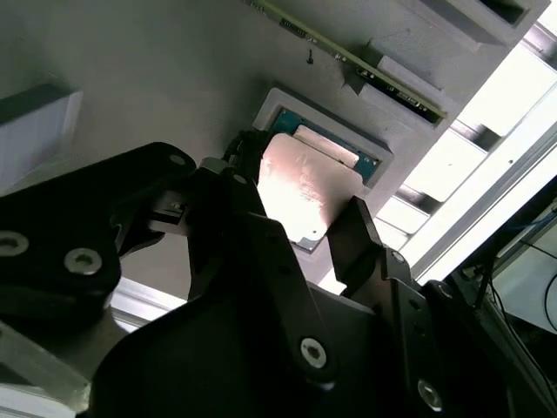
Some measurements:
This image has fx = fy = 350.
Tell me how far into the scene the spot at pixel [332, 225] sits, measured from the camera. In centimetres, please. Tell me briefly.

Looks like 15.9 cm.

Need depth of the spot at pixel [497, 138] from the camera. In centimetres, please. Tell me briefly.

Somewhere near 15.6 cm.

Give me the depth of the spot at pixel [469, 267]. In centimetres, please. Answer in a sentence.

I'd say 123.4 cm.

How far away from the viewer does the spot at pixel [493, 228] sit? In centimetres, please. Answer in a sentence.

The spot at pixel [493, 228] sits about 18.1 cm away.

Which lies at a shorter distance from the camera: the spot at pixel [191, 25] or the spot at pixel [113, 325]? Answer in a sentence.

The spot at pixel [113, 325] is closer to the camera.

